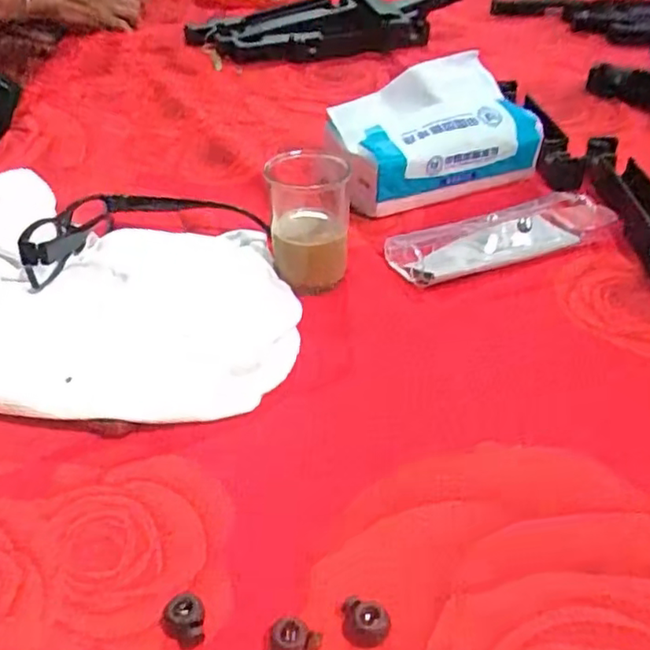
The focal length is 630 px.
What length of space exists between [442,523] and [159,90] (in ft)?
2.067

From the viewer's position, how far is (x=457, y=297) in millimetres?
405

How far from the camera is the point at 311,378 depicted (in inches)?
13.73

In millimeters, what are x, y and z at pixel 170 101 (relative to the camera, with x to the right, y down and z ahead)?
(-170, -247, 694)

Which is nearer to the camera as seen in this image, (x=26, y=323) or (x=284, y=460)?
(x=284, y=460)

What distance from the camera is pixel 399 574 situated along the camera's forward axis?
0.262 m

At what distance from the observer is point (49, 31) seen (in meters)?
0.841

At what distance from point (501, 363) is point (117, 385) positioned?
20.9 centimetres

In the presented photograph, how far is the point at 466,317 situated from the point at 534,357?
50 millimetres

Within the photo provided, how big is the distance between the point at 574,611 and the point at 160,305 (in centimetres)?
26.2

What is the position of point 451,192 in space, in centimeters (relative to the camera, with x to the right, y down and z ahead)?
(9.9, -10.4, 49.5)

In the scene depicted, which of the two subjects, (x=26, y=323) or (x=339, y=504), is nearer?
(x=339, y=504)

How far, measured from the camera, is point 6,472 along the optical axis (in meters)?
0.308

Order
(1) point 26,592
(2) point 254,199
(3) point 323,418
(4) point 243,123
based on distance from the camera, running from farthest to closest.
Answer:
(4) point 243,123, (2) point 254,199, (3) point 323,418, (1) point 26,592

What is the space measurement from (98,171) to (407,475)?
477 millimetres

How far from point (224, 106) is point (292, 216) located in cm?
31.9

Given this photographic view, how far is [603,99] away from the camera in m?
0.663

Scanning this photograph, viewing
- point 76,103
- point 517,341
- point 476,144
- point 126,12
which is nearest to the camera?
point 517,341

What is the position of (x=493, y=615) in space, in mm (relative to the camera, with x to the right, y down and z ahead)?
(66, 115, 249)

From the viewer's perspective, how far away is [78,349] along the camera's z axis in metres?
0.341

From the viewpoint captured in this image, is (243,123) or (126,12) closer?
(243,123)

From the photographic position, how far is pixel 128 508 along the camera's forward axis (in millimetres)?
289

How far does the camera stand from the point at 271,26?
79.6cm
